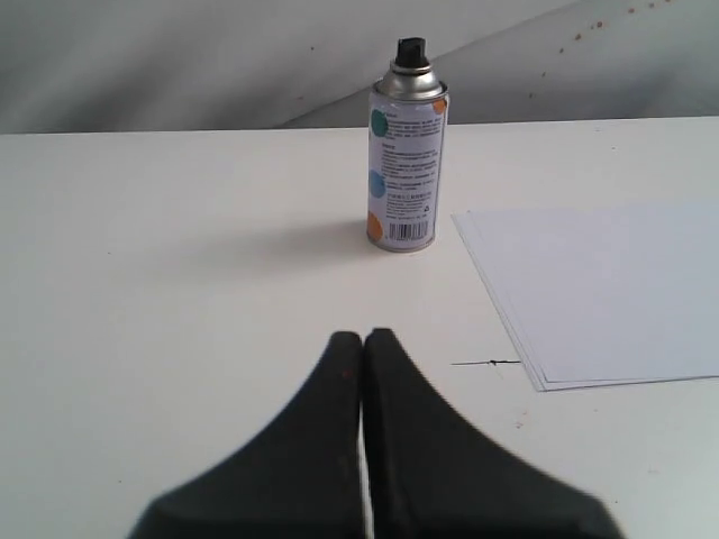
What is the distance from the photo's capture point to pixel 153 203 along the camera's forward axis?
0.529 meters

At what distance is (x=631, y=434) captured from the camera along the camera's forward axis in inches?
12.58

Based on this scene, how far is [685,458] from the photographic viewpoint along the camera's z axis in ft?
1.004

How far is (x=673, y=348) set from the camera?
14.76 inches

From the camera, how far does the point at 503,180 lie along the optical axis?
57.1cm

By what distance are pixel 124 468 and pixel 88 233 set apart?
25.4 centimetres

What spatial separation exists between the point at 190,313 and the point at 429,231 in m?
0.203

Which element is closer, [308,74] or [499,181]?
[499,181]

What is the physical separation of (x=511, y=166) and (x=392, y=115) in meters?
0.241

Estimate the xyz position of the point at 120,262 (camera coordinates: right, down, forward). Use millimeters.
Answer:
(-192, 14, 451)

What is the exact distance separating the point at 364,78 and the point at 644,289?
0.445 metres

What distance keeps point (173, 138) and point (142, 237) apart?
209mm

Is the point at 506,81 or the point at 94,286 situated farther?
the point at 506,81

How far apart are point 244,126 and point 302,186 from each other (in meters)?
0.238

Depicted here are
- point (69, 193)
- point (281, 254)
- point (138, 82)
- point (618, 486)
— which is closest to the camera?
point (618, 486)

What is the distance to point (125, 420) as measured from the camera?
0.324m

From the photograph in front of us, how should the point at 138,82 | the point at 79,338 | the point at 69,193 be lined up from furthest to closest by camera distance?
the point at 138,82
the point at 69,193
the point at 79,338

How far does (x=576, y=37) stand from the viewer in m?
0.730

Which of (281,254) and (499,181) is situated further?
(499,181)

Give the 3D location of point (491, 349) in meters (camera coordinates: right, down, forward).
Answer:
(0.090, 0.071, 0.372)

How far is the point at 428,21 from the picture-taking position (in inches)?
27.37

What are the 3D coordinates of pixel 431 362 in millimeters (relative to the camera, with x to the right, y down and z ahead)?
(49, 77, 363)

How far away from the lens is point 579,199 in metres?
0.540
